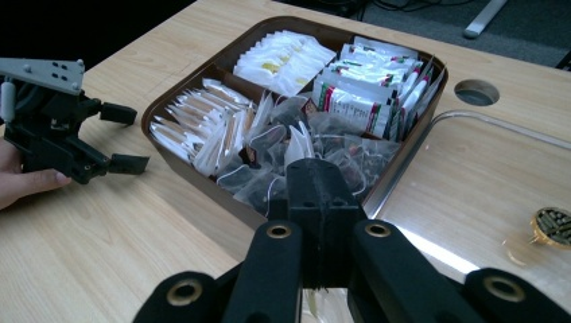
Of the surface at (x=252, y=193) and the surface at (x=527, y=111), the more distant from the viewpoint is the surface at (x=527, y=111).
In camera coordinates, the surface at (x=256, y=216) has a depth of twenty-four centimetres.
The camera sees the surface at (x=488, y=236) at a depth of twenty-six centimetres.
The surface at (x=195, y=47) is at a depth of fifty centimetres.
